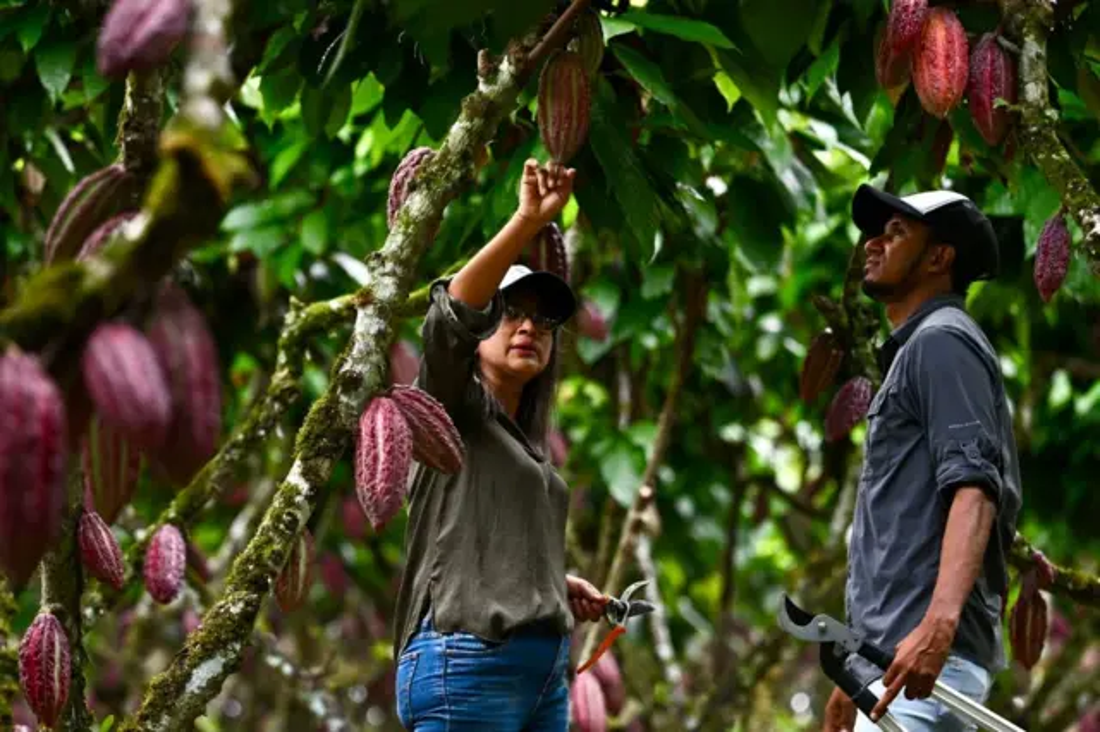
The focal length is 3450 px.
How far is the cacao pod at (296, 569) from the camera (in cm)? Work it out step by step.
Opposite edges: (304, 529), (289, 610)
Physical size ≈ 14.0 cm
Apparent size = sqrt((304 - 289)^2 + (610 - 529)^2) = 82 px
Distance from the camera = focal length * physical size / apparent size = 3450 * 14.0 / 82 = 589.0 cm
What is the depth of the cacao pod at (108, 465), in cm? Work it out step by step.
Opposite edges: (109, 427), (109, 524)
Physical size ≈ 10.6 cm
Apparent size = 524 - 427 = 97 px
Distance from the camera = focal length * physical size / apparent size = 3450 * 10.6 / 97 = 377.0 cm
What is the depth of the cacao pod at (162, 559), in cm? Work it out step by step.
Opposite edges: (167, 523), (162, 604)
Physical size ≈ 16.0 cm
Apparent size = sqrt((167 - 162)^2 + (604 - 523)^2) = 81 px
Distance from the camera = focal length * physical size / apparent size = 3450 * 16.0 / 81 = 681.5 cm
